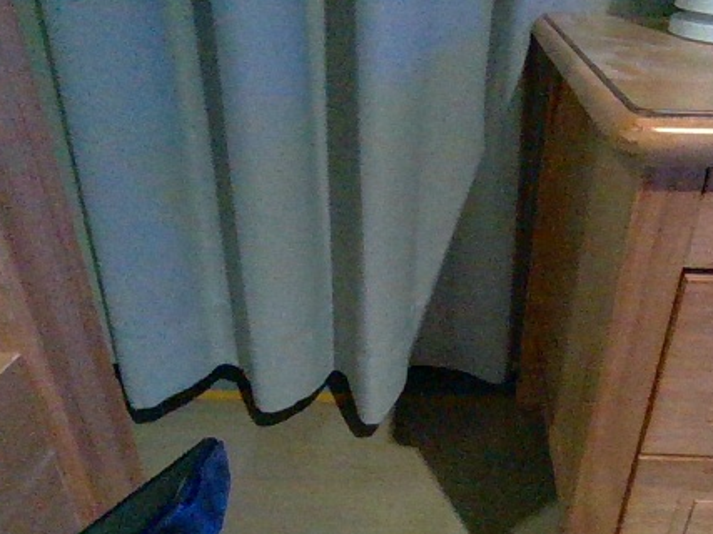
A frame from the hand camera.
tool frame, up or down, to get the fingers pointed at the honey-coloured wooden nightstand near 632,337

down

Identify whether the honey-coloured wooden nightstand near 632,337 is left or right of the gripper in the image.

right

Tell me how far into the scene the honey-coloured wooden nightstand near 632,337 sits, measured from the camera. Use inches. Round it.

16

